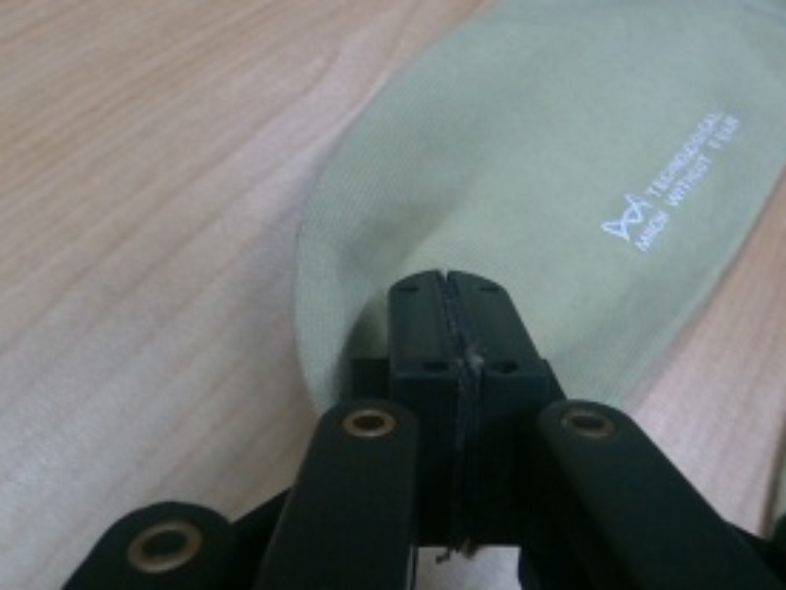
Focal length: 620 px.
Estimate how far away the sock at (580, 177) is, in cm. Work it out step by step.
Real size: about 7.5 cm
Edge pixels: (425, 54), (713, 282)
Apparent size = sqrt((713 - 425)^2 + (282 - 54)^2) = 367 px
Depth = focal length * real size / apparent size = 620 * 7.5 / 367 = 12.7 cm
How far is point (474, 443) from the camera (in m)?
0.08
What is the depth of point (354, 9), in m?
0.14
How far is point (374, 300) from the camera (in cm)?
10.0
